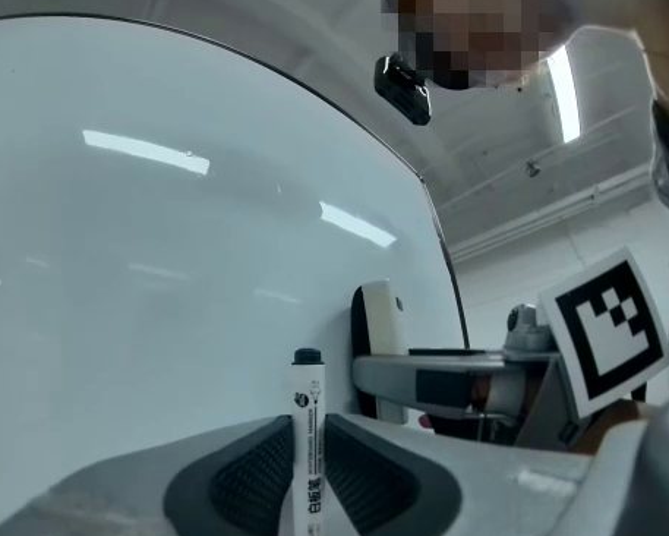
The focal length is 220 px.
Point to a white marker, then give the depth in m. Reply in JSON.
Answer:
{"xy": [306, 457], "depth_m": 0.082}

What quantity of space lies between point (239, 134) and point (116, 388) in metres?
0.272

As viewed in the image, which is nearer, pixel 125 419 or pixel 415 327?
pixel 125 419

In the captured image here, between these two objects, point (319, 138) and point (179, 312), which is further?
point (319, 138)

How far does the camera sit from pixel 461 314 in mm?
425

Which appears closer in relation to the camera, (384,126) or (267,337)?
(267,337)

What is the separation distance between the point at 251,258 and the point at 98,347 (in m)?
0.125

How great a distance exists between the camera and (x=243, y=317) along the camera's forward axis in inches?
5.77

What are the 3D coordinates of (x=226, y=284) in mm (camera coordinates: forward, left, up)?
(148, 78, -11)

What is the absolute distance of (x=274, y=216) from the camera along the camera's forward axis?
20.7 centimetres

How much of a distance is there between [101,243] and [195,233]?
0.068 meters

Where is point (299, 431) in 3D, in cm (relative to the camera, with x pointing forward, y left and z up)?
(8.5, 1.4, -7.6)

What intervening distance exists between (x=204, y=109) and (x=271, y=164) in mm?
112

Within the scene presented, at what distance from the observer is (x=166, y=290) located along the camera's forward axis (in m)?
0.119

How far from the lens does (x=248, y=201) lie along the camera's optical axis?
0.636 ft

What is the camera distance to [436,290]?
15.12 inches

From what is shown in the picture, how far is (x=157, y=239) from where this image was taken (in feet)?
0.419

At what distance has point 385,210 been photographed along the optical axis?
371 mm
